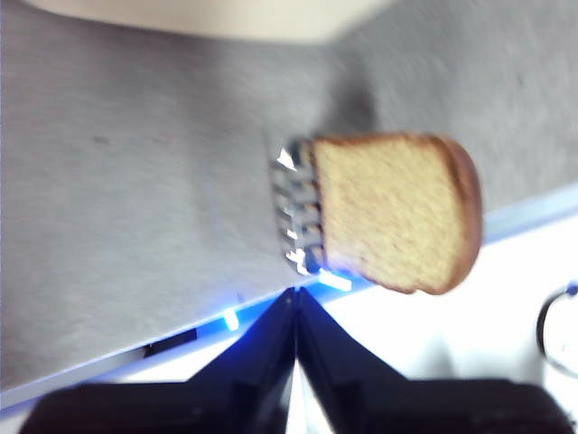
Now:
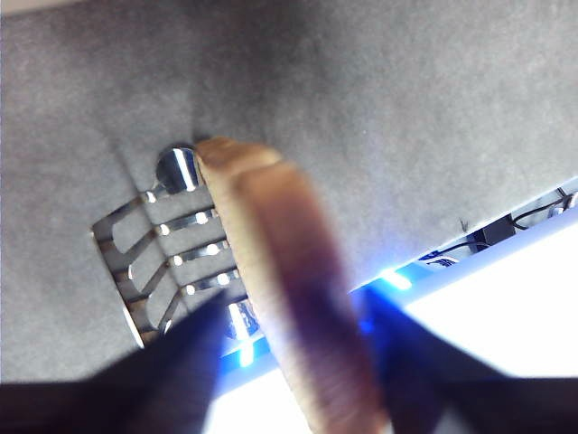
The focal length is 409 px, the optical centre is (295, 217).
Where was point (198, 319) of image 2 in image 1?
on the gripper
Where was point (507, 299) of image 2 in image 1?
[475, 281]
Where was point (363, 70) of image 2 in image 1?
[413, 115]
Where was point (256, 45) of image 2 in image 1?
[357, 86]
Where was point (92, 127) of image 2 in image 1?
[255, 113]
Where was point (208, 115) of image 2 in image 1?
[323, 121]
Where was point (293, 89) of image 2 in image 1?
[373, 117]
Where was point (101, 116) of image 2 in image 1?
[262, 108]
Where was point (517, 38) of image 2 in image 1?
[496, 115]
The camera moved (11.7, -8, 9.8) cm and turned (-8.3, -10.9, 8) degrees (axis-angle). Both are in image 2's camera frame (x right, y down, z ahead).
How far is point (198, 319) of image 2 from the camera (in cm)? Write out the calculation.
Match in image 1: it moves with the camera, so can't triangulate
Estimated depth ≈ 10.7 cm
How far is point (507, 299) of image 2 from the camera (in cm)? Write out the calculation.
Match in image 1: (475, 281)
Lens distortion: small
Without the rotation = (475, 281) rotated by (8.3, 10.9, -8) degrees = (580, 191)
Parallax in y = 191 - 299 = -108 px
Pixels from centre = 191 - 217 = -26 px
Depth = (focal length · move down - pixels from centre · move ahead) / parallax = (409 · (-8) - (-26) · 9.8) / (-108) = (-3272 - (-254.8)) / (-108) = -3017.2 / (-108) = 27.9 cm
